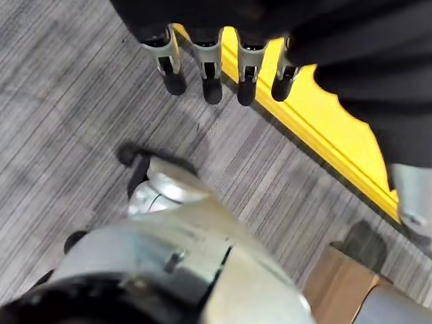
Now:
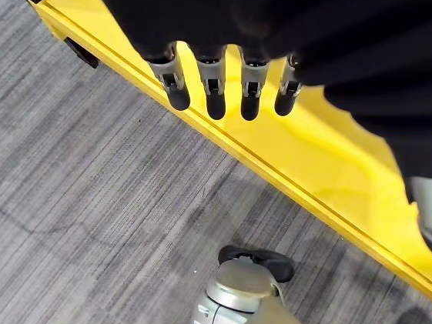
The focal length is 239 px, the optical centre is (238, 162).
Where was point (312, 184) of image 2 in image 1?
[315, 118]
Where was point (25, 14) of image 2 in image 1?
out of view
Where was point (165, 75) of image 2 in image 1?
on the gripper
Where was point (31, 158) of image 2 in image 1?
out of view
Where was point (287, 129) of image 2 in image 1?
hidden
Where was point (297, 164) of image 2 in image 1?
[304, 100]
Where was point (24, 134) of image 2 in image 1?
out of view
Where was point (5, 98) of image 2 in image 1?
out of view
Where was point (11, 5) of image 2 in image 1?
out of view
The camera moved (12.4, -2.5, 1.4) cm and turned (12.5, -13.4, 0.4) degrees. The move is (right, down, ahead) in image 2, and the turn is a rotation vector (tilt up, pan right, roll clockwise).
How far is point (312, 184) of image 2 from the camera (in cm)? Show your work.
Match in image 1: (315, 118)
Lens distortion: small
Corrected for the turn = (315, 118) rotated by (-12.5, 13.4, -0.4) degrees = (381, 168)
Parallax in x = 381 - 312 = 69 px
Pixels from centre = 381 - 238 = 143 px
Depth = (focal length * move right - pixels from centre * move ahead) / parallax = (239 * 12.4 - 143 * 1.4) / 69 = (2963.6 - 200.2) / 69 = 2763.4 / 69 = 40.0 cm
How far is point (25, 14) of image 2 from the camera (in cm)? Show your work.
Match in image 1: out of view, so can't triangulate
Depth by eye ≈ 63.6 cm
